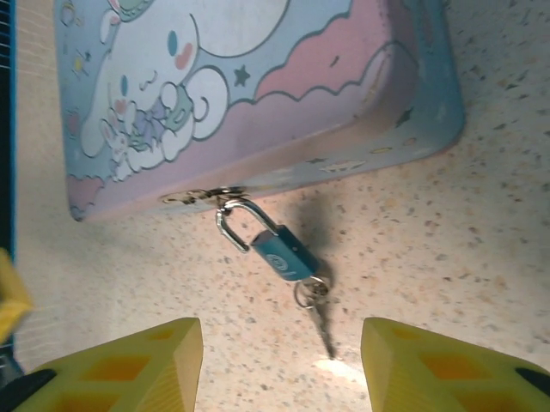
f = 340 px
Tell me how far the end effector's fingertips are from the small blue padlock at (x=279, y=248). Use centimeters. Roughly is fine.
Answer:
About 5 centimeters.
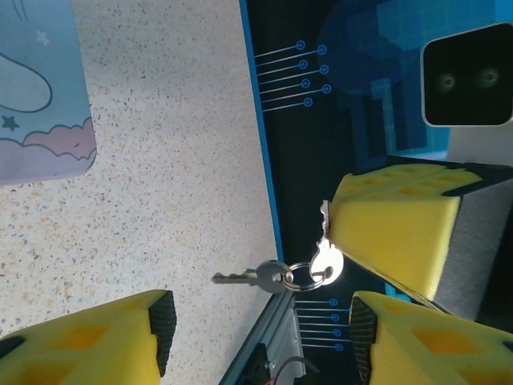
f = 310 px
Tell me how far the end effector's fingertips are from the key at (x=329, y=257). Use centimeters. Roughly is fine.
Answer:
About 4 centimeters.
